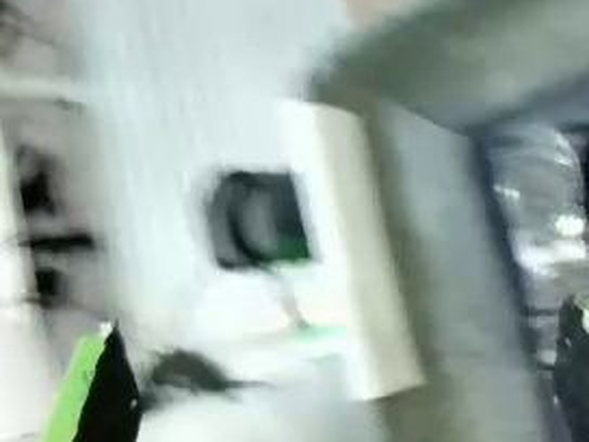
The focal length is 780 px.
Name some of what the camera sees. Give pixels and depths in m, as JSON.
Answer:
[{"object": "silver can", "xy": [572, 224], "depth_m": 0.324}]

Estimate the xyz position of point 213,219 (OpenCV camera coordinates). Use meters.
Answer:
(-0.065, 0.000, 0.631)

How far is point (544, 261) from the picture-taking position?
33.7cm

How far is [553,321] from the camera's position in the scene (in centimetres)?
33.9

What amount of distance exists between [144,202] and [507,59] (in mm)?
538

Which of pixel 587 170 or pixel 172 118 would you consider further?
pixel 172 118

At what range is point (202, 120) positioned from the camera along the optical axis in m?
0.76

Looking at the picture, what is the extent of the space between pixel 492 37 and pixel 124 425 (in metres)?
0.28

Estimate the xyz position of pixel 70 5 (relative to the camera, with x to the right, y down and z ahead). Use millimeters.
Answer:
(-272, -256, 902)

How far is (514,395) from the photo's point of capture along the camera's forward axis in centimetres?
38.2

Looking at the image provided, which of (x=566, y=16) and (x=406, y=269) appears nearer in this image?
(x=566, y=16)

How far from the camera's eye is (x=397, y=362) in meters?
0.35

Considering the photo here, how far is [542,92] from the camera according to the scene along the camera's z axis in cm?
36.5

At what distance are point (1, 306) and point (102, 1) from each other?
1.194 feet

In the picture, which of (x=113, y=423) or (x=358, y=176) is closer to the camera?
(x=113, y=423)

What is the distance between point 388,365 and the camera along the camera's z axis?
13.49 inches

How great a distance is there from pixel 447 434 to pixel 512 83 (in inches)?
6.84

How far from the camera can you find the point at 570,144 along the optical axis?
31.9 centimetres
